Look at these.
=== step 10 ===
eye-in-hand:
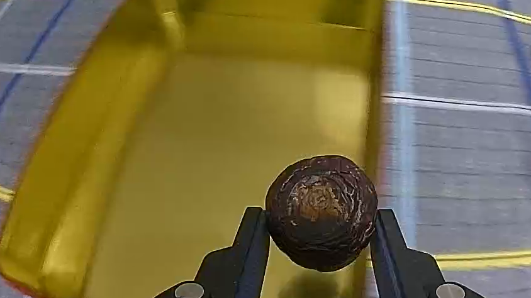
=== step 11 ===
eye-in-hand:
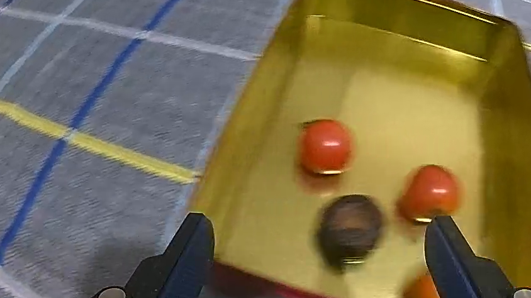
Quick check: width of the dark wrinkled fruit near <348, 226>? 0.037m
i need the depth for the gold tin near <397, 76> 0.288m
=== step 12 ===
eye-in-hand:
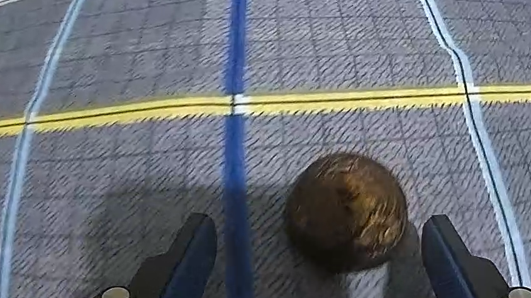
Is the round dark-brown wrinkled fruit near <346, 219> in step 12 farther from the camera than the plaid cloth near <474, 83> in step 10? no
